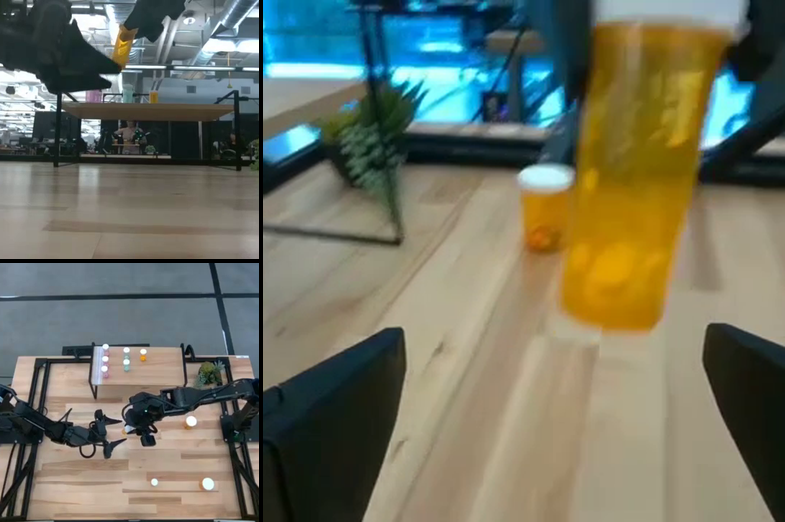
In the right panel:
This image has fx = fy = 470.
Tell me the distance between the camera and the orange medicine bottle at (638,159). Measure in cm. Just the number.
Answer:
8.6
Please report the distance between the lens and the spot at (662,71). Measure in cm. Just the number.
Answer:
8.1
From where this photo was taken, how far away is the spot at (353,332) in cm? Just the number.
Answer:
32.8
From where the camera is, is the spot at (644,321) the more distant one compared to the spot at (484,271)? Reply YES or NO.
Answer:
NO
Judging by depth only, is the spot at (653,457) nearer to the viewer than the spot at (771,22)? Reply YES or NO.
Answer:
NO
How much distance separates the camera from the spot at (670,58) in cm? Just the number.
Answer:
8.0
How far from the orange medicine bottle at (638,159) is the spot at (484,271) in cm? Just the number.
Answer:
31.5
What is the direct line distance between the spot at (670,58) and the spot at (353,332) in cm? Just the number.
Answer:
30.0
